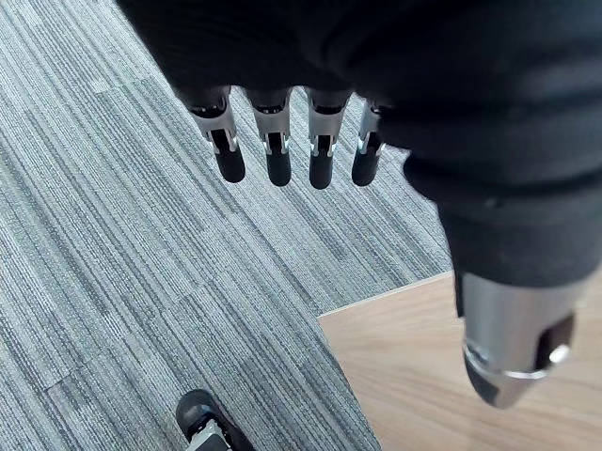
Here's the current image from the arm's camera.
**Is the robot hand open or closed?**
The hand is open, with its fingers extended.

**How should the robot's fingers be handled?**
Gently, without forcing the joints.

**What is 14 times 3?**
14 times 3 is 42.

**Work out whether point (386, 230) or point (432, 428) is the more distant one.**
point (386, 230)

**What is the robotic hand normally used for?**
It is used for grasping and moving objects.

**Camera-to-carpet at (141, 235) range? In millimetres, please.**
about 514 mm

